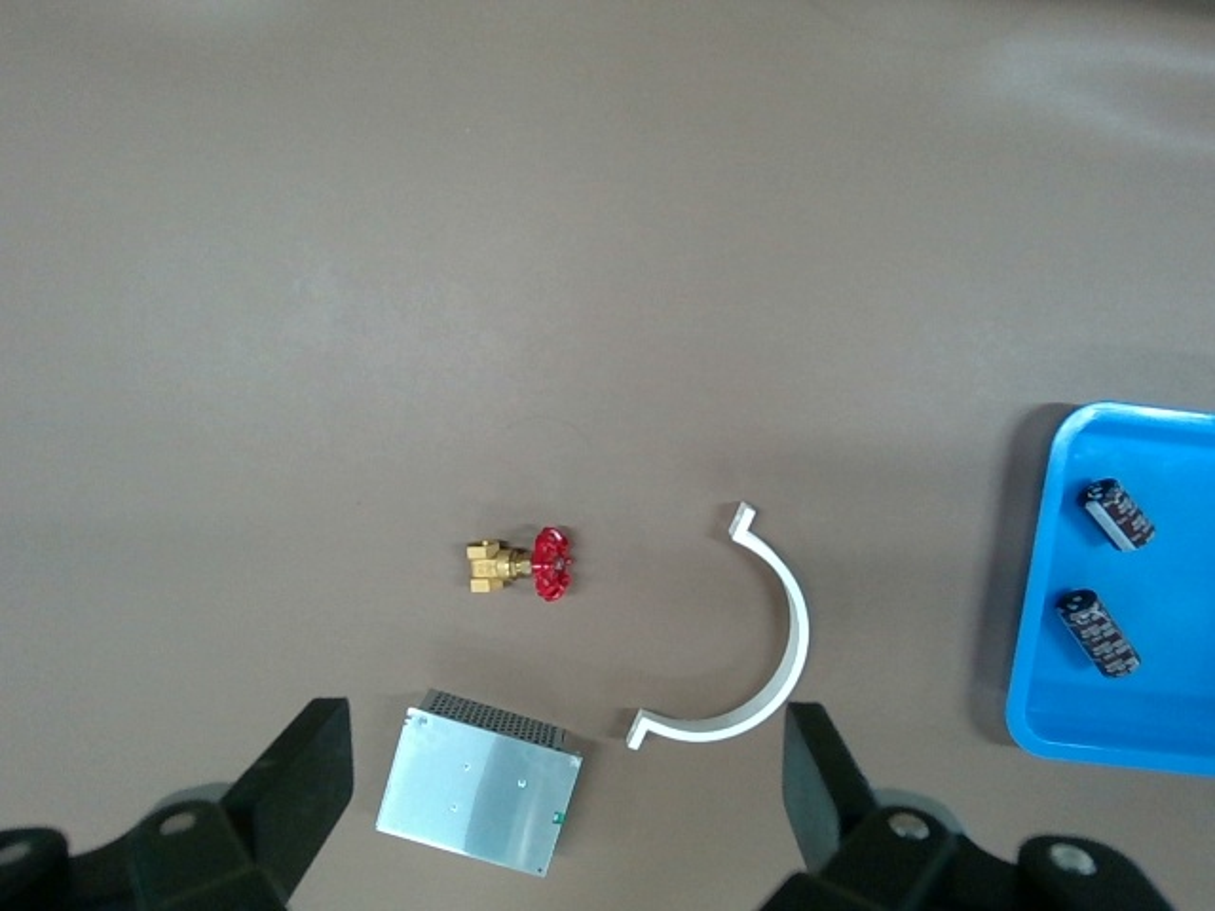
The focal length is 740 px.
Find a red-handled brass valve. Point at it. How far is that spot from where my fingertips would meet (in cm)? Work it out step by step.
Where the fingertips would meet: pixel (567, 741), depth: about 16.4 cm
Red-handled brass valve: pixel (496, 564), depth: about 52.5 cm
Forward = object depth - fingertip depth = 52.5 - 16.4 = 36.1 cm
Right of the fingertips: about -7.3 cm
Down from the fingertips: about 1.0 cm
Straight-line distance = sqrt(forward^2 + right^2 + down^2) = sqrt(36.1^2 + (-7.3)^2 + 1.0^2) = 36.8 cm
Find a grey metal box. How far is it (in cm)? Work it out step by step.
Pixel: (483, 777)
Opposite edges: (396, 757), (566, 805)
Size in the image = sqrt((566 - 396)^2 + (805 - 757)^2) = 177 px
True size: about 12.7 cm
Depth = focal length * true size / size in the image = 740 * 12.7 / 177 = 53.1 cm
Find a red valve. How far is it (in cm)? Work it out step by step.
Pixel: (551, 555)
Opposite edges: (553, 528), (553, 600)
Size in the image = 600 - 528 = 72 px
True size: about 5.0 cm
Depth = focal length * true size / size in the image = 740 * 5.0 / 72 = 51.4 cm
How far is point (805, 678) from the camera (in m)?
0.557
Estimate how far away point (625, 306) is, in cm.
53.2
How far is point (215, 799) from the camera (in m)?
0.114
